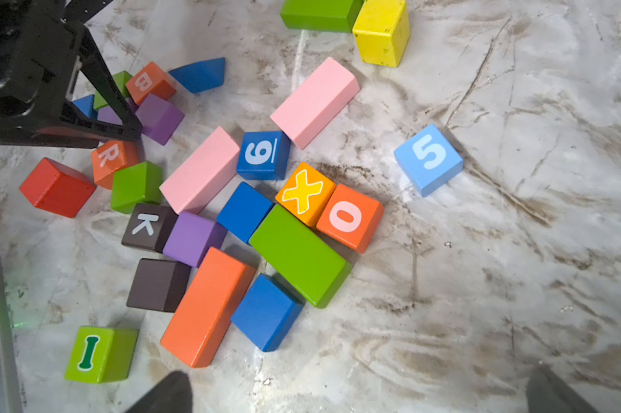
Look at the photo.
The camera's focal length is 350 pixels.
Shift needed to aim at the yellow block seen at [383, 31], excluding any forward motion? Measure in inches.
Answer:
right by 0.5, then up by 3.0
